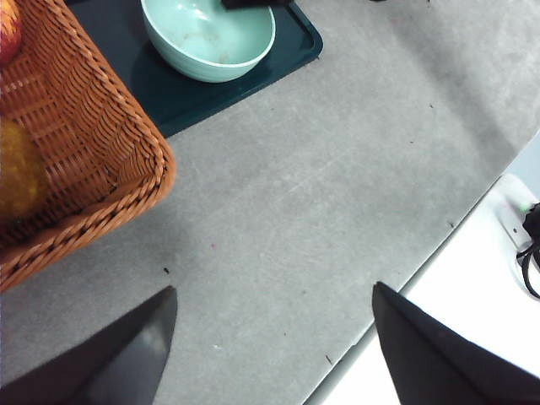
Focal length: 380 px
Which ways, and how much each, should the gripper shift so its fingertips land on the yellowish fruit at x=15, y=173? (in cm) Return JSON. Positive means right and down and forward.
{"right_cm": -16.4, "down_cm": -0.4, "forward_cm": 12.7}
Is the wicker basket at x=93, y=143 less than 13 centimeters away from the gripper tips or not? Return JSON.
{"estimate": false}
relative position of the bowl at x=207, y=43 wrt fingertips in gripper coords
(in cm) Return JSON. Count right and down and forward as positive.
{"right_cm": -7.2, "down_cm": -8.6, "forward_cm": 32.1}
